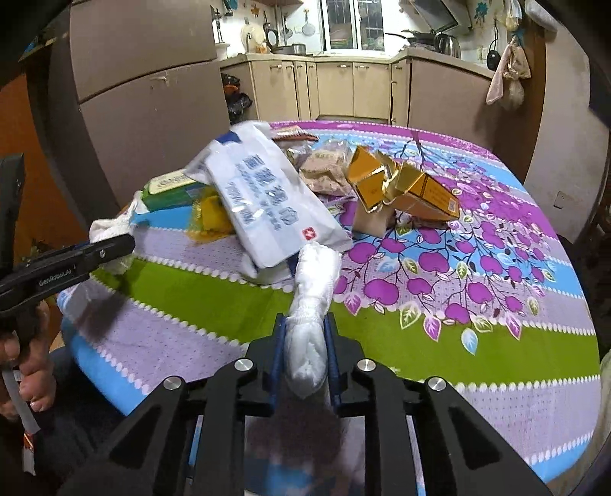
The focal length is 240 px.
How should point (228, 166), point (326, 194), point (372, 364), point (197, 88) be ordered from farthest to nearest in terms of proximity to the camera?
point (197, 88), point (326, 194), point (228, 166), point (372, 364)

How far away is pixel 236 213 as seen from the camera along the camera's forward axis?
15.0cm

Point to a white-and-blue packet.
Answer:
[264, 198]

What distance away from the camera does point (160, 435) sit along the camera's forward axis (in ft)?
0.132

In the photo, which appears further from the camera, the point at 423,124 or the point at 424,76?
the point at 423,124

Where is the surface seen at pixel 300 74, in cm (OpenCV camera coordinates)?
(-3.6, -159.5, 153.6)

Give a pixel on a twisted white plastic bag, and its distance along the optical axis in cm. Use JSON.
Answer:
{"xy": [314, 282], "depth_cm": 12.1}

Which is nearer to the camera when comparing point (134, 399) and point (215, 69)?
point (134, 399)

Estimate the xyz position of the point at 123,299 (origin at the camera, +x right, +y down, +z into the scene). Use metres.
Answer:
(-0.166, 0.035, 0.166)

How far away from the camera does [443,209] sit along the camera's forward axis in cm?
17.6

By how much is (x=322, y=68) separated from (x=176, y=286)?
9.053 feet

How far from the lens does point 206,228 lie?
208 mm

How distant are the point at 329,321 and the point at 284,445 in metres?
0.071

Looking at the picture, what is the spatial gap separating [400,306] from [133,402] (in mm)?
195

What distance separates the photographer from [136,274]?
0.610ft

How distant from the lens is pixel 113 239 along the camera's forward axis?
0.146 metres

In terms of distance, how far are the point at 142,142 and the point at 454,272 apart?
2.354 ft

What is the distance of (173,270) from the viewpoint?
184mm

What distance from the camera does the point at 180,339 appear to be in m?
0.139
